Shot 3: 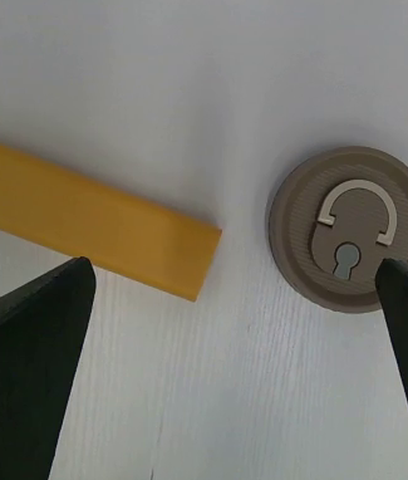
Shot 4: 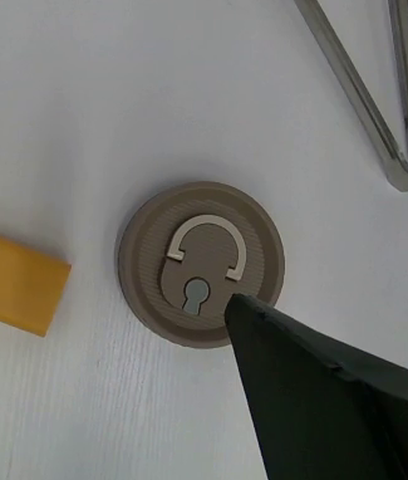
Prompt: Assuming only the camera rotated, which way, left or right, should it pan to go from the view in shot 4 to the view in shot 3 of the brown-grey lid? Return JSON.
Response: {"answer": "left"}

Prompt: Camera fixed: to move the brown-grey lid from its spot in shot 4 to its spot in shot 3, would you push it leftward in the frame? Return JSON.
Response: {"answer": "no"}

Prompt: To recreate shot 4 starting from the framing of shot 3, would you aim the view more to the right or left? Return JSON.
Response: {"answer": "right"}

